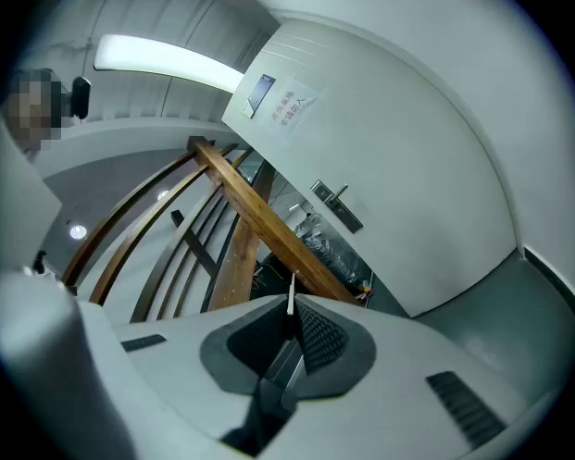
Q1. is the spot at pixel column 357, row 266 closer than 3.3 m to the camera
(yes/no)
A1. Yes

Q2. When you look at this photo, can you tell me which of the two, the spot at pixel column 187, row 209 or the spot at pixel column 343, row 148, is positioned farther away from the camera that took it?
A2. The spot at pixel column 187, row 209

Q3. Find the lock plate. Give the pixel, then the depth in metres.
A3. column 334, row 204, 0.71 m

